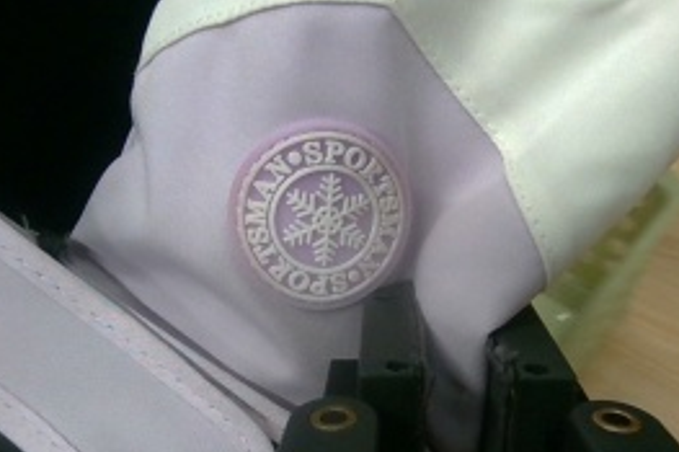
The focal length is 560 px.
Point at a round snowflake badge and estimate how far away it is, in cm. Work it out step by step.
Pixel: (321, 202)
Endpoints: (284, 138), (362, 296)
Apparent size = √((362 - 284)² + (296 - 138)²) = 176 px
True size ≈ 2.9 cm
Depth = focal length × true size / apparent size = 560 × 2.9 / 176 = 9.2 cm
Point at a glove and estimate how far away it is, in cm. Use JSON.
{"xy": [380, 140], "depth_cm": 8.8}
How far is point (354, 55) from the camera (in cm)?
8.4
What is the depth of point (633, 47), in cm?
8.1
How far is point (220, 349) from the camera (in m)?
0.10
